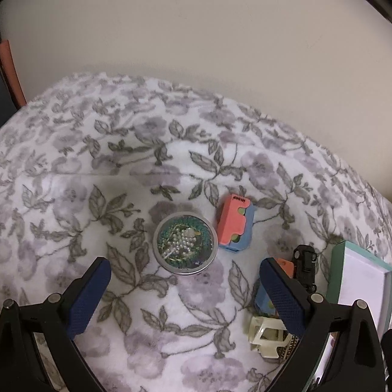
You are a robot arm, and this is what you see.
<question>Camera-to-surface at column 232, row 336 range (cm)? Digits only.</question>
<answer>16.7</answer>
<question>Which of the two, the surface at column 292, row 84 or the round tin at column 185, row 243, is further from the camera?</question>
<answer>surface at column 292, row 84</answer>
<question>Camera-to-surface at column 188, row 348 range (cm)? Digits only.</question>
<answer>15.6</answer>
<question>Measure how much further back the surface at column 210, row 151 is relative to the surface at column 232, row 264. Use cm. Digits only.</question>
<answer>8.6</answer>
